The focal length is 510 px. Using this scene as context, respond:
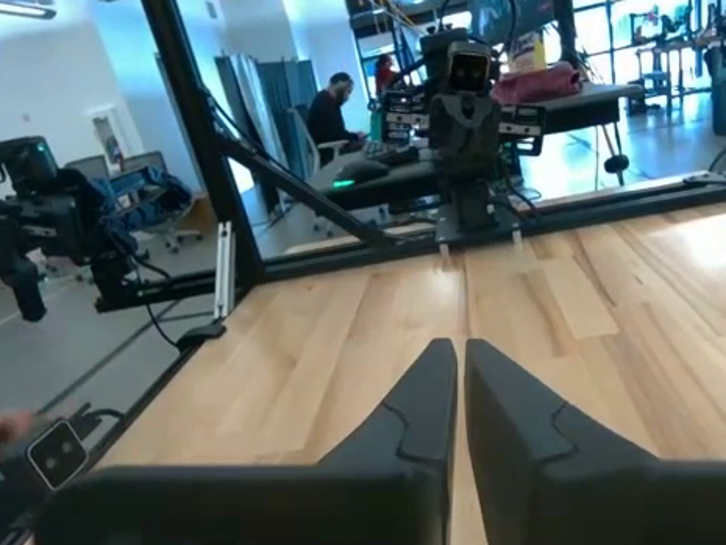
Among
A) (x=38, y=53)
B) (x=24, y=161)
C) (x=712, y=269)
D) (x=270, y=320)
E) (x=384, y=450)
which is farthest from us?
(x=38, y=53)

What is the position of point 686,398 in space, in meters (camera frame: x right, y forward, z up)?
(0.228, 0.334, -0.089)

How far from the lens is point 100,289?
33.88 inches

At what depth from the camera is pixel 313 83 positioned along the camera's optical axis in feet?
15.749

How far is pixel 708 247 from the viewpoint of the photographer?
0.541 meters

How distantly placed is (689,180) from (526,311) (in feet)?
1.356

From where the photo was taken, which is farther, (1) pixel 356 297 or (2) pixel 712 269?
(1) pixel 356 297

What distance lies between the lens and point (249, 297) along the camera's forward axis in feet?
2.542

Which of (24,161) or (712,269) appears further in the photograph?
(24,161)

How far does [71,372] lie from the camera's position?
2.931 metres

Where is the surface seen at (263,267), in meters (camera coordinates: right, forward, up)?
(-0.154, 0.817, 0.007)

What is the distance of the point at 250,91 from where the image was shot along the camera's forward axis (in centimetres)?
466.1

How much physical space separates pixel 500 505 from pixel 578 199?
0.791 meters

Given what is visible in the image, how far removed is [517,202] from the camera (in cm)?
77.8

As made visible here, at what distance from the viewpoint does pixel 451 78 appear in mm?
567

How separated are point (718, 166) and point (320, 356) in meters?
2.736

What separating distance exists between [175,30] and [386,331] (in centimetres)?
50.0

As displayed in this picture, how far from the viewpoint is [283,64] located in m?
4.702

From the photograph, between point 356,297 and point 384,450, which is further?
point 356,297

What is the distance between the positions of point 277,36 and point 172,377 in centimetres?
480.3

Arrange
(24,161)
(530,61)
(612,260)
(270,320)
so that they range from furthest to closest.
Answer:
(530,61) > (24,161) > (270,320) > (612,260)

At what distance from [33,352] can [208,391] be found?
3464 mm

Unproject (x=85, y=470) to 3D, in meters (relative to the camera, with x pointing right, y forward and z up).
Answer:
(-0.231, 0.444, -0.166)
